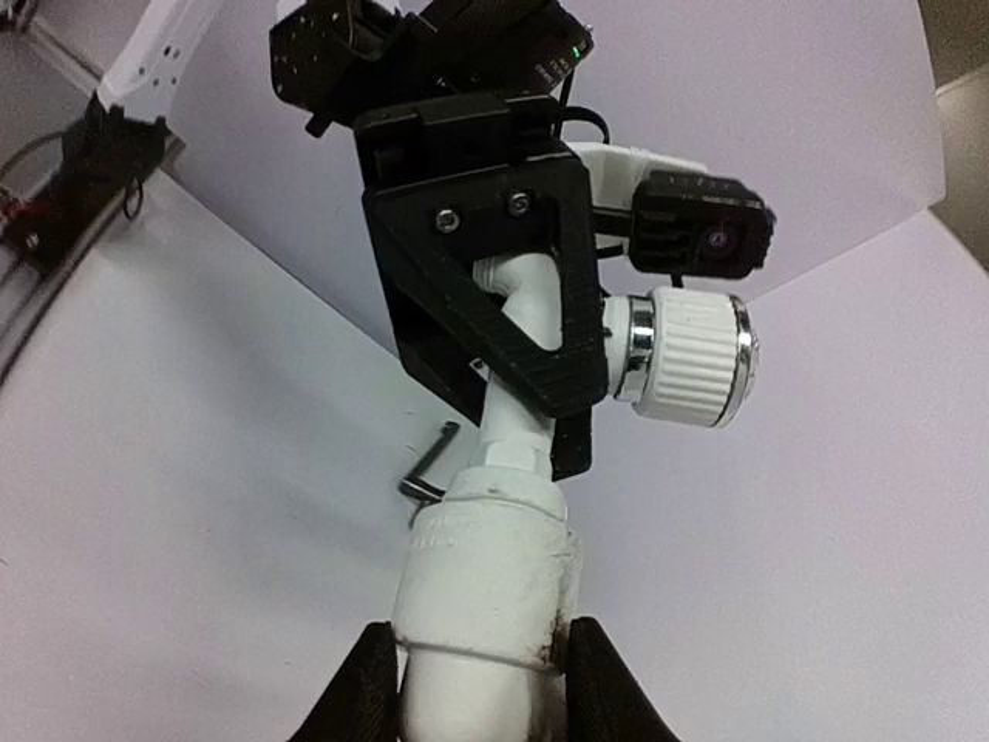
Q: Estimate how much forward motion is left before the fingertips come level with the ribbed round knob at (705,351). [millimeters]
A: 54 millimeters.
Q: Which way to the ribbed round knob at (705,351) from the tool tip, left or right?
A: Right.
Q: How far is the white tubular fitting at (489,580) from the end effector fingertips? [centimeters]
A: 1.5 centimeters.
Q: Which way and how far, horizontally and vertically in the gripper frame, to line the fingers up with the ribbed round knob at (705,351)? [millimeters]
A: 54 millimeters right, then 36 millimeters up.
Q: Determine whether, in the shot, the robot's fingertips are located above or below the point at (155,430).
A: Below.
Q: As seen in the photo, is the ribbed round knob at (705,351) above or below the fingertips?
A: Above.
